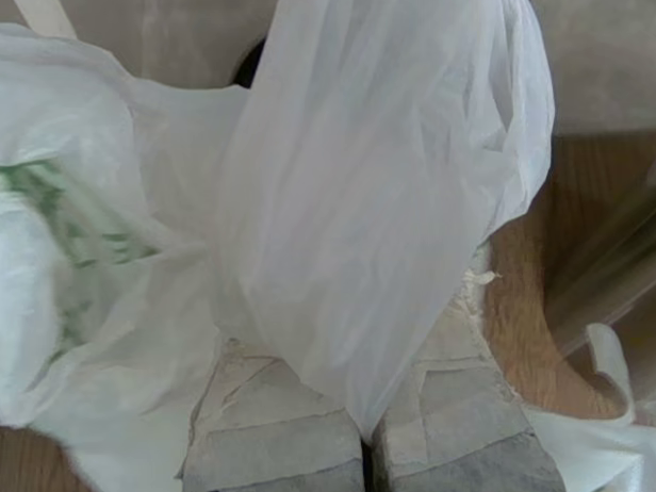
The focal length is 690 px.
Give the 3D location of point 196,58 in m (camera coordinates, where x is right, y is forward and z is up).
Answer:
(-0.191, 0.971, 0.270)

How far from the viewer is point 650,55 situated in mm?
985

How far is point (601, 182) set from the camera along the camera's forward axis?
897 millimetres

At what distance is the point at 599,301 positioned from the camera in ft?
2.311

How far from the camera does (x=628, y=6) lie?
102.1 centimetres

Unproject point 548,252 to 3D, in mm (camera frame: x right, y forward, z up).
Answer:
(264, 856, -8)

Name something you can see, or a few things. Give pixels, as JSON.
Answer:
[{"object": "trash bag", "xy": [186, 179]}]

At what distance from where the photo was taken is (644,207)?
0.618m

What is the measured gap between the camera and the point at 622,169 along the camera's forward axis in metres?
0.907

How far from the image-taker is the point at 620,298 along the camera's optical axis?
2.204 ft

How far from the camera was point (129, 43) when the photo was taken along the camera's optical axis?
959 millimetres
